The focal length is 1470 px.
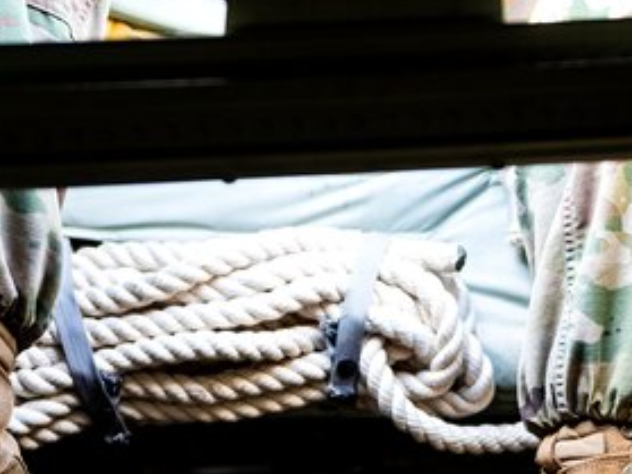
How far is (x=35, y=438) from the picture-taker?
174 cm

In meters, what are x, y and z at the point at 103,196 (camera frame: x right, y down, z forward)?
(-0.29, -0.06, 2.07)

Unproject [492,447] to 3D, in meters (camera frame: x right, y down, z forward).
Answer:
(0.21, 0.25, 1.73)

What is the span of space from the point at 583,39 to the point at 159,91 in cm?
30

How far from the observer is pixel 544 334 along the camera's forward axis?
1.63 m

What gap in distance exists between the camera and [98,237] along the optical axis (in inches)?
78.9

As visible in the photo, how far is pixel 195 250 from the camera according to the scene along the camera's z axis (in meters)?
1.88

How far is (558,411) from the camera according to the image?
1589mm

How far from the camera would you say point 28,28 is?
154 cm

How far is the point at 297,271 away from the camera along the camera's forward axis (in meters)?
1.83

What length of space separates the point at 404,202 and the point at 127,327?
0.49 meters

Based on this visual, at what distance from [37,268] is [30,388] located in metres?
0.27

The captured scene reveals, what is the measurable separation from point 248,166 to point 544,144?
0.72ft

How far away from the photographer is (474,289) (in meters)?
1.95

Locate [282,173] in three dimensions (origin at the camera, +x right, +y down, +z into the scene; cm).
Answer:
(-3, -5, 112)

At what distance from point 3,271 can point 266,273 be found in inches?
16.4

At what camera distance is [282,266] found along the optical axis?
6.03ft
